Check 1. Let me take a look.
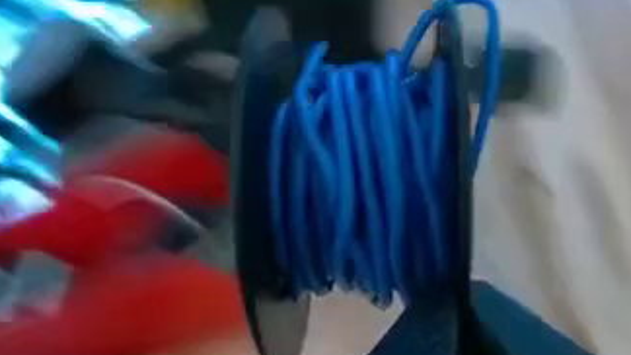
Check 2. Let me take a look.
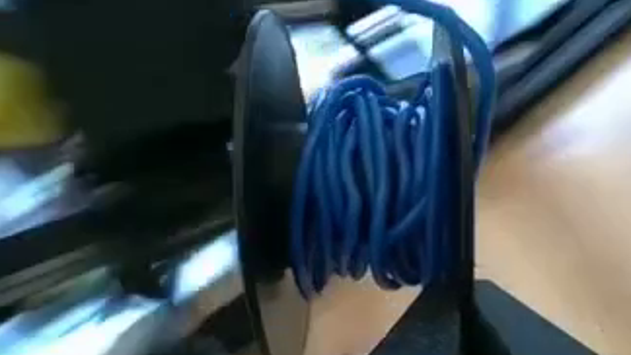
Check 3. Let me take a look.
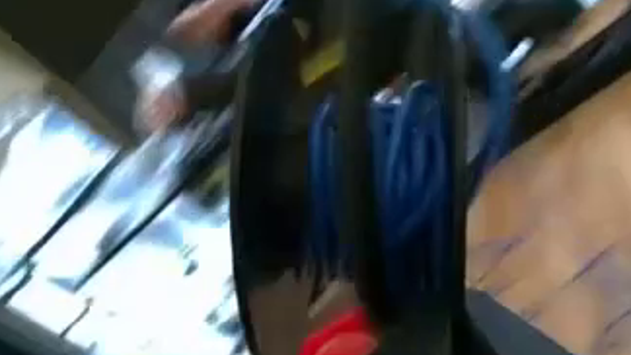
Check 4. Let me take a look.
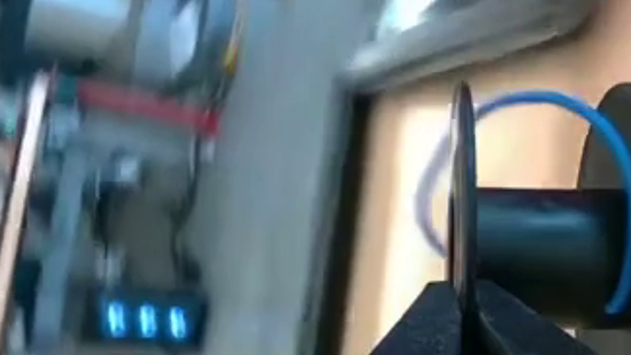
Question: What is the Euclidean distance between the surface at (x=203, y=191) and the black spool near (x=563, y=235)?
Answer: 294.5 cm

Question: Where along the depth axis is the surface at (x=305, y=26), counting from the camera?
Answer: 241.8 cm

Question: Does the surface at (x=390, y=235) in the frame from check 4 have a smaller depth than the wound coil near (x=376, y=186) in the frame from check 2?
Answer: no

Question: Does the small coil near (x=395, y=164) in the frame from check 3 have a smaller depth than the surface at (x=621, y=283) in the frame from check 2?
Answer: yes

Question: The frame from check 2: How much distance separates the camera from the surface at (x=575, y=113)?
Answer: 56.3 cm

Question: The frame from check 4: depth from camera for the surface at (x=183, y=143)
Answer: 310.7 cm

